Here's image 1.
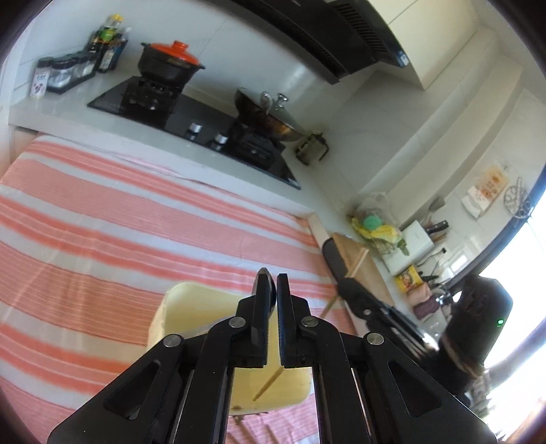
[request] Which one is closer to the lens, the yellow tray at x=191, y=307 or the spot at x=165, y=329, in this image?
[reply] the spot at x=165, y=329
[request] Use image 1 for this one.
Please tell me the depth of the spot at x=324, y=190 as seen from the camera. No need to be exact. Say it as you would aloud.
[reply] one hundred centimetres
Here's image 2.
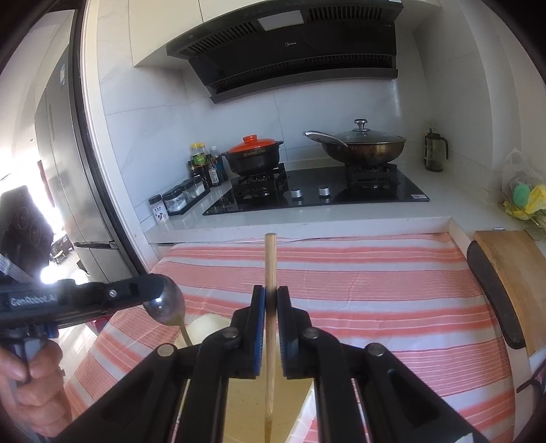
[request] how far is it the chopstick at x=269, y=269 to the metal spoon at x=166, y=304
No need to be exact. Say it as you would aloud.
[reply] nine centimetres
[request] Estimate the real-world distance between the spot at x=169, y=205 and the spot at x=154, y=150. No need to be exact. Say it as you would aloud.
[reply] twenty-seven centimetres
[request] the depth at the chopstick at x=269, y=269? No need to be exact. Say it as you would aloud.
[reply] twelve centimetres
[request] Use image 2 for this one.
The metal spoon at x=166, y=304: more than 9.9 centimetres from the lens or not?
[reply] yes
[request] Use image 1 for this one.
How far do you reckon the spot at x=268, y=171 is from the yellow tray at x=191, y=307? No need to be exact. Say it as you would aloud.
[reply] fifty-seven centimetres
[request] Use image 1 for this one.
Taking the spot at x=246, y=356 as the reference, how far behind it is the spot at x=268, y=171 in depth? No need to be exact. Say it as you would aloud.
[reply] sixty-two centimetres
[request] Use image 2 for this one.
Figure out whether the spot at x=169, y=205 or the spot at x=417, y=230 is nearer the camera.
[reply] the spot at x=417, y=230
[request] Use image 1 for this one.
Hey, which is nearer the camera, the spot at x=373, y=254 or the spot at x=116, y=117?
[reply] the spot at x=116, y=117
